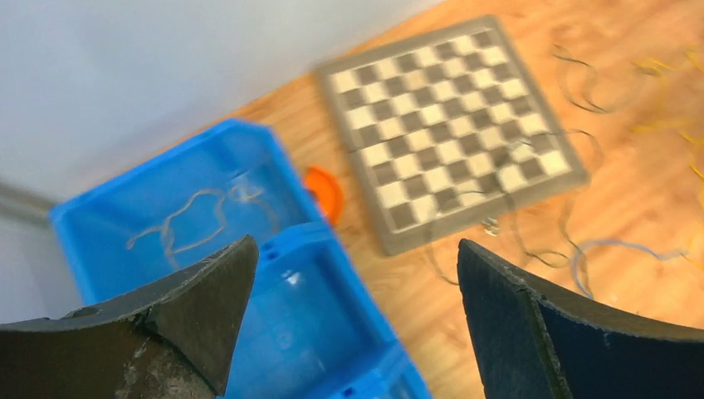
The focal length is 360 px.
> camera to the checkerboard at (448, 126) distance pls
Round it.
49 cm
> camera to the blue bin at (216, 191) distance pls
Round it.
47 cm
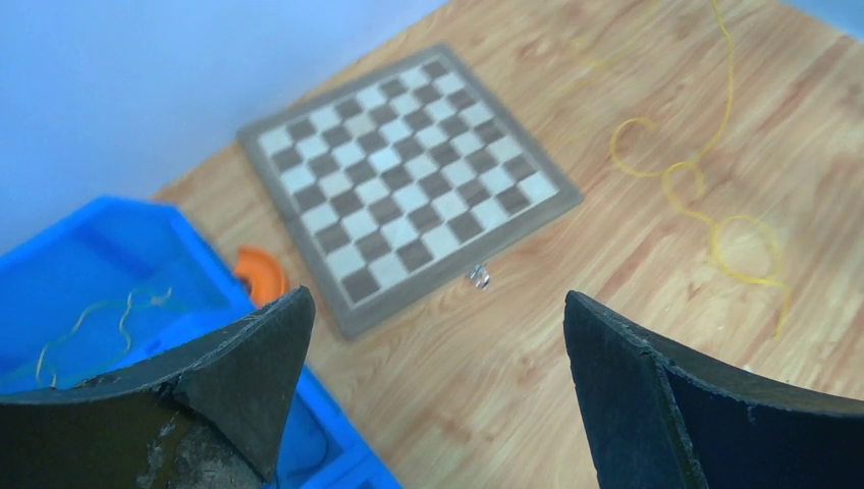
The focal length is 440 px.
> camera to the checkerboard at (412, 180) distance pls
Round it.
48 cm
